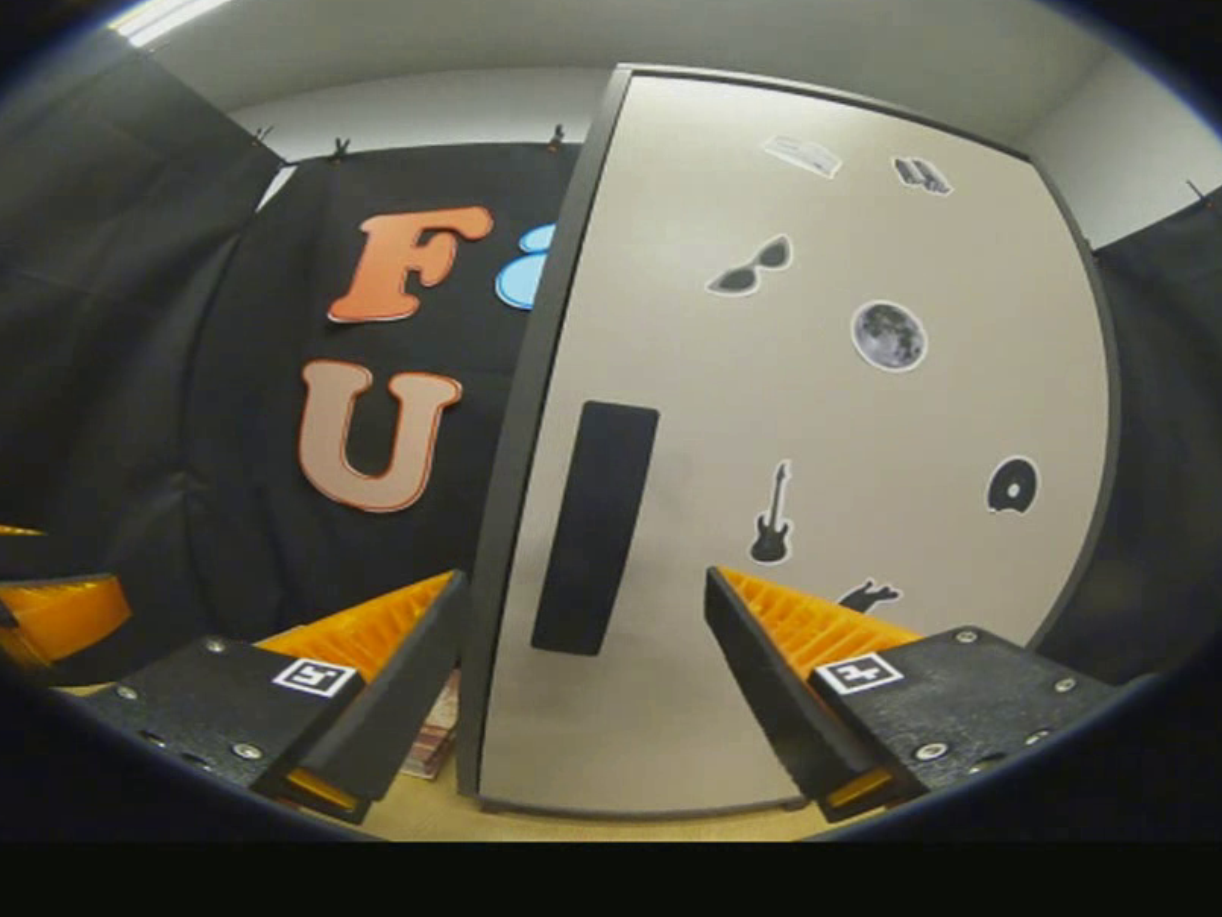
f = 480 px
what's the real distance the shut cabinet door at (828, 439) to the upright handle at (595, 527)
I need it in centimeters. 12.5 centimetres
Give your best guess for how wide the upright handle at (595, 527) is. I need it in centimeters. 3.6 centimetres
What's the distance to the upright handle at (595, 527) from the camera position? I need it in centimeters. 21.6 centimetres
